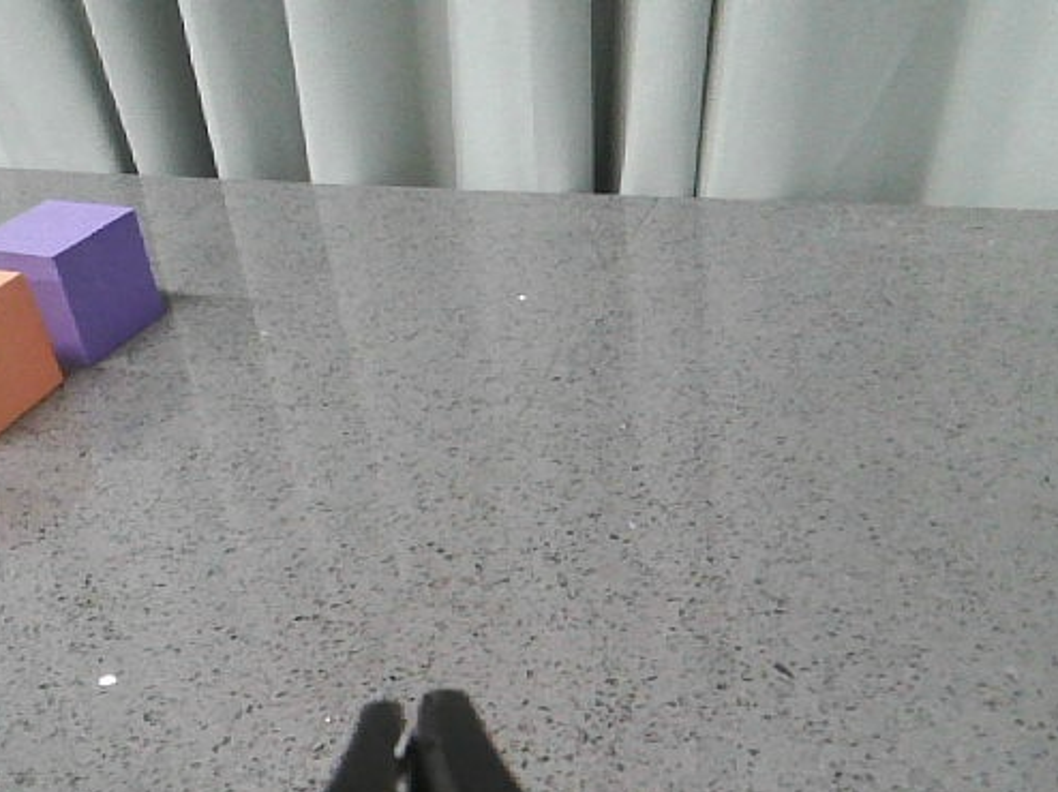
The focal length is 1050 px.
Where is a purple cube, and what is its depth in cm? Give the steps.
Location: (82, 257)
Edges: (31, 208), (127, 339)
Size in the image = sqrt((127 - 31)**2 + (339 - 208)**2) = 162 px
Actual size ~ 8.2 cm
Depth = focal length * actual size / size in the image = 1050 * 8.2 / 162 = 53.1 cm
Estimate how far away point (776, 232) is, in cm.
55.5
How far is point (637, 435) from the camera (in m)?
0.422
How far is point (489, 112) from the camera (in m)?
0.639
